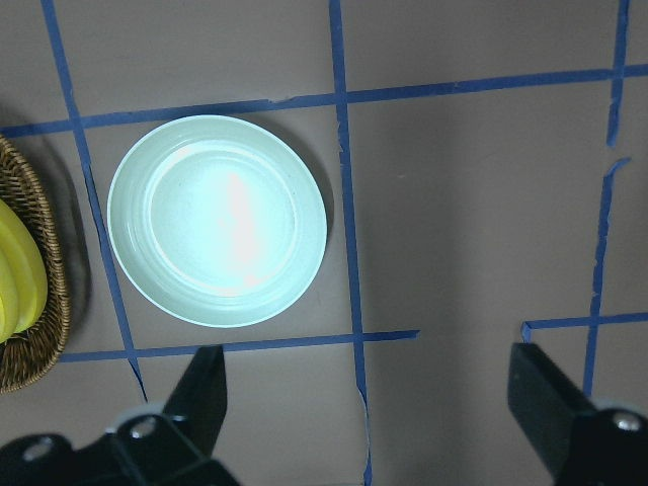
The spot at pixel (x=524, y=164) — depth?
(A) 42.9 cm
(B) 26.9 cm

(A)

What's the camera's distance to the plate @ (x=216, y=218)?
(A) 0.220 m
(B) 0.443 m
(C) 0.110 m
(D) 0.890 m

(B)

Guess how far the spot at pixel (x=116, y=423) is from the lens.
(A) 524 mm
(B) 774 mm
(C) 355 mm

(A)

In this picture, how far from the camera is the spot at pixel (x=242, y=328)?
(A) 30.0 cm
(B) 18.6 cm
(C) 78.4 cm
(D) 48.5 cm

(D)

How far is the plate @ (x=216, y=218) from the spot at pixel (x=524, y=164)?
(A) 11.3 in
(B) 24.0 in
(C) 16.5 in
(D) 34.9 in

(A)

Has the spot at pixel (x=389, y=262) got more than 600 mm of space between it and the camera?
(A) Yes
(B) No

(B)

